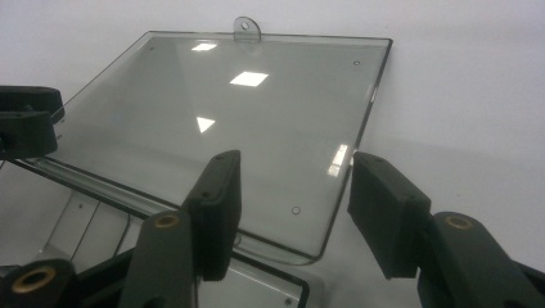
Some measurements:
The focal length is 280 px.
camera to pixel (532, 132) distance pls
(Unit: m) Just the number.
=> 0.118
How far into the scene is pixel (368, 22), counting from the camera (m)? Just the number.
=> 0.164
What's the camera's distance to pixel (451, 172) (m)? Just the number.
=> 0.123
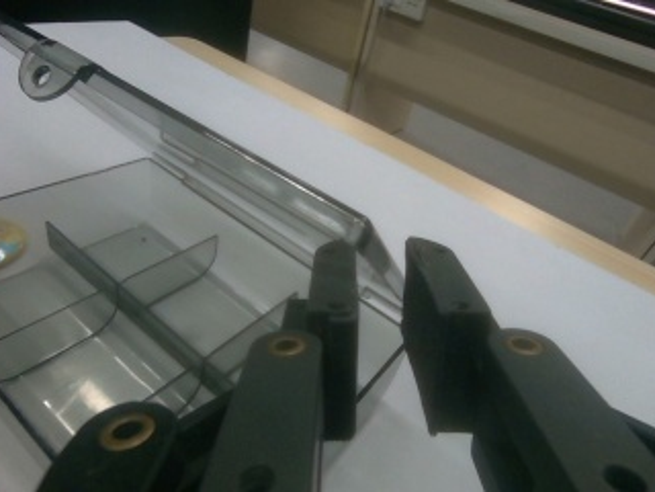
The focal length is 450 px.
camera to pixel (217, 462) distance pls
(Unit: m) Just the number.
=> 0.045
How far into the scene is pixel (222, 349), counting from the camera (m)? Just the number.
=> 0.187
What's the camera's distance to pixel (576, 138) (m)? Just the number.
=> 1.409
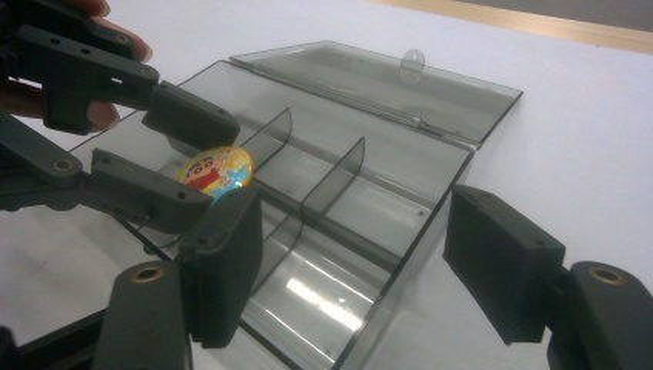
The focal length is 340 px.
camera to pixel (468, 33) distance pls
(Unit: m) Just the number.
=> 0.325
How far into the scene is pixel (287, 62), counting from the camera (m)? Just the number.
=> 0.312
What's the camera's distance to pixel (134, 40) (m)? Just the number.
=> 0.160
